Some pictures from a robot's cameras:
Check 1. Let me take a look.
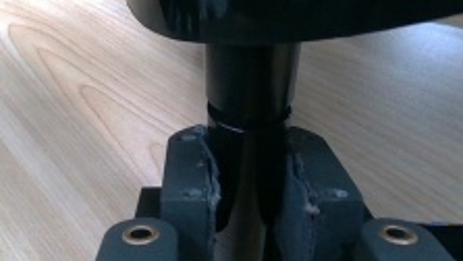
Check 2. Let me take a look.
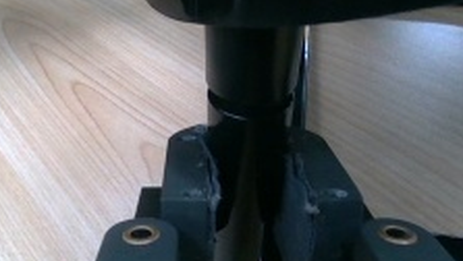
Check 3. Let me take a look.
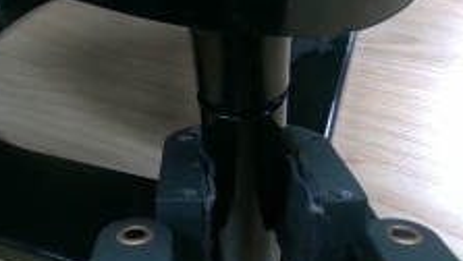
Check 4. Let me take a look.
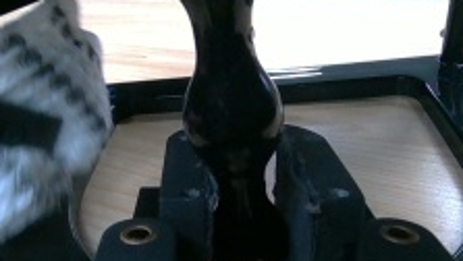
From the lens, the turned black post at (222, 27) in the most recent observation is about 0.074 m away.
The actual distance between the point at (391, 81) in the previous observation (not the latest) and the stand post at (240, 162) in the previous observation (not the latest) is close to 0.146 m.
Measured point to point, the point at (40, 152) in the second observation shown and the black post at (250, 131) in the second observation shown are 0.123 m apart.
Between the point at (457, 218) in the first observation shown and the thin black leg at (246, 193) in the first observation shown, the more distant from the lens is the point at (457, 218) in the first observation shown.
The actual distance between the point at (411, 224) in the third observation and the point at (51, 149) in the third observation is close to 0.151 m.
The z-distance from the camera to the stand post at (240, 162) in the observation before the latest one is 0.084 m.
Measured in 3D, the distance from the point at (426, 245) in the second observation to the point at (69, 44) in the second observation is 0.219 m.
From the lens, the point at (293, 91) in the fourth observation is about 0.300 m away.
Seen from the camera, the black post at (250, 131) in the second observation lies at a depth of 0.087 m.
